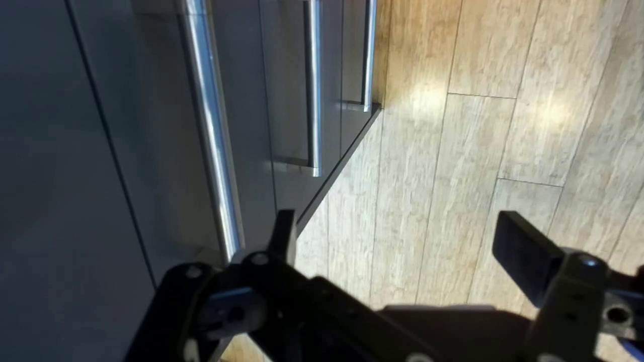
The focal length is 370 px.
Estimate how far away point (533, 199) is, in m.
0.846
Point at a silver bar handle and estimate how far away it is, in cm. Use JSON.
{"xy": [197, 24], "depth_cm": 16.7}
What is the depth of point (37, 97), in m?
0.138
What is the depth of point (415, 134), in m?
0.865
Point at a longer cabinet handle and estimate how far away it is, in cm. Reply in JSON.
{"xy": [307, 167], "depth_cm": 37.4}
